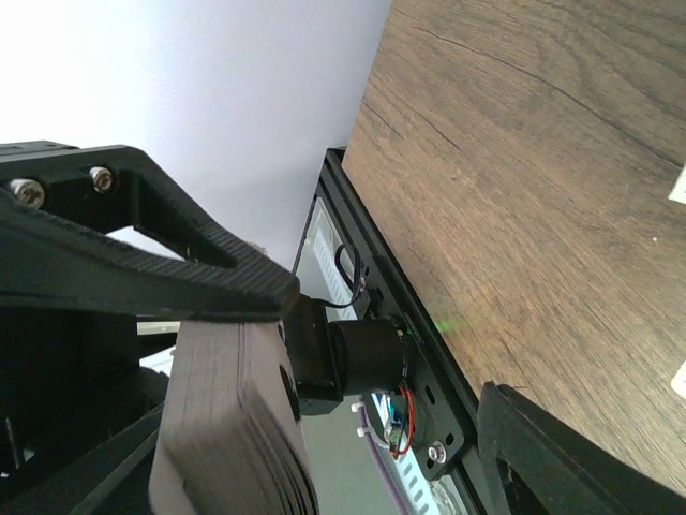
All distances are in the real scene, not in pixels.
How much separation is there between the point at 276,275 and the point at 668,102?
19.3cm

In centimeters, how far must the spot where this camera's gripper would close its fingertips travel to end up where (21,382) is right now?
9.5

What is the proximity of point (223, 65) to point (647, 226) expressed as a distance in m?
0.431

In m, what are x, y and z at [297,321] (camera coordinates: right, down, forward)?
(-0.032, 0.047, 0.307)

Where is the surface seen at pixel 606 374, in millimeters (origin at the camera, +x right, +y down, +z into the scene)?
(131, 58, 204)

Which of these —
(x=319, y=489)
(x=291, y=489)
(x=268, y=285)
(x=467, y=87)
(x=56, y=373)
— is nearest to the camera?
(x=291, y=489)

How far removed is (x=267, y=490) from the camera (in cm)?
6.7

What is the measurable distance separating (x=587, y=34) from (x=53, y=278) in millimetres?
261

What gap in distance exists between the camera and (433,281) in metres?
0.337

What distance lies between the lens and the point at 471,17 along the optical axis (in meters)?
0.302

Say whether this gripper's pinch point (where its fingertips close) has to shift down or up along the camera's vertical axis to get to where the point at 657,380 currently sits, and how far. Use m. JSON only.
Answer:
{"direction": "down", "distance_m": 0.020}

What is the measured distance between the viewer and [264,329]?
0.091 metres

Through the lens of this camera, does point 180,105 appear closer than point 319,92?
Yes

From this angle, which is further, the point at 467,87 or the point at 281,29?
the point at 281,29

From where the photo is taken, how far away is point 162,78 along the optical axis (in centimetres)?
45.1

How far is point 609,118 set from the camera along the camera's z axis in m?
0.205

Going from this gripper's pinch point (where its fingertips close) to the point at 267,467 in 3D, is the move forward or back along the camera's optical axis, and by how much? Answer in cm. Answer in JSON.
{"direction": "back", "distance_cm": 2.8}

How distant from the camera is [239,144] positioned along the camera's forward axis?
1.731ft

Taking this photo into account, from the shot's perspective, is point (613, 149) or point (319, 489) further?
point (319, 489)

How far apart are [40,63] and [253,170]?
24.5 cm

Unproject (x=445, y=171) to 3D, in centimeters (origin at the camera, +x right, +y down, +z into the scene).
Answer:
(8.1, -6.7, 32.6)

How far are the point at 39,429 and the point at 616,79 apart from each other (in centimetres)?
27.7

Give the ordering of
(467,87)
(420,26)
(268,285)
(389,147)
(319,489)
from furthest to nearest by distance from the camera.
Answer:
(319,489), (389,147), (420,26), (467,87), (268,285)

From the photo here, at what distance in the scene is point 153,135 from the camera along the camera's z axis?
19.24 inches

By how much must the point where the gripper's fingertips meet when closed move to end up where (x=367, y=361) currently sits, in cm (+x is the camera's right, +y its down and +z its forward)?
(1.9, 4.7, 23.3)

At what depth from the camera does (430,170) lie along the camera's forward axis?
34.5 cm

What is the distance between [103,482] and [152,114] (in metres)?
0.495
